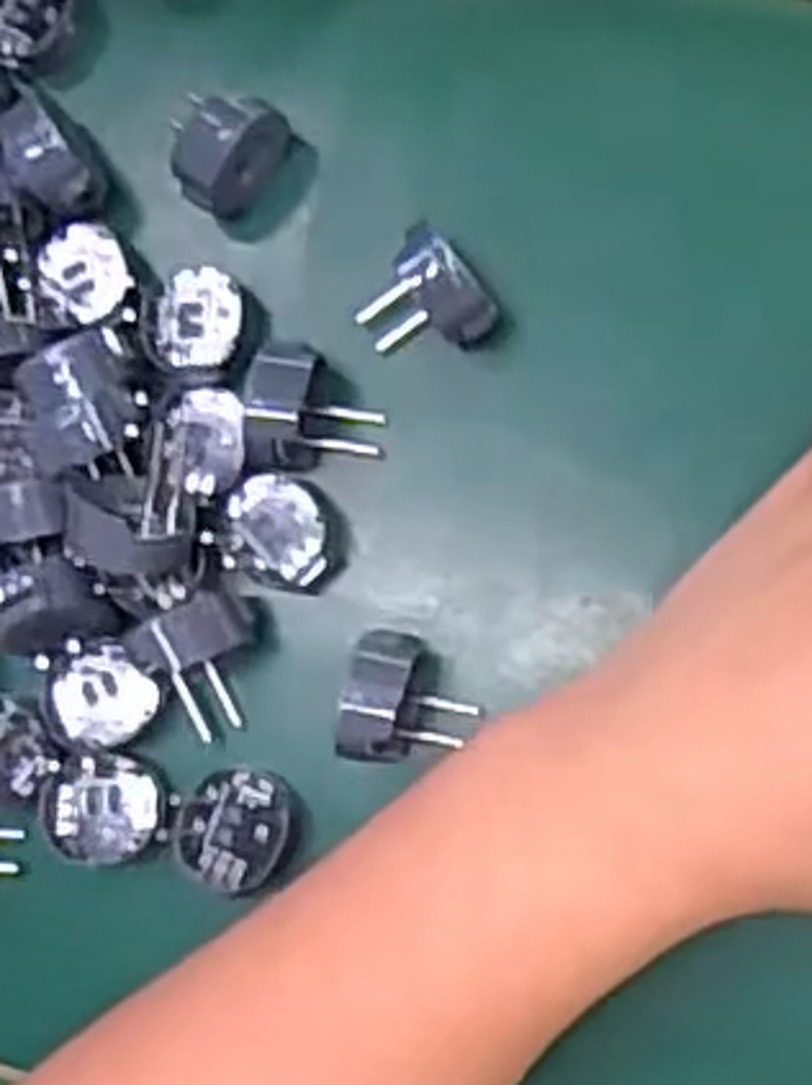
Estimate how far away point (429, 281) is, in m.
0.34
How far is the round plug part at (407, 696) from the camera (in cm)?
35.3
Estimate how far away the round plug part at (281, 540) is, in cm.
36.7
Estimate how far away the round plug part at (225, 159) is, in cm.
36.7
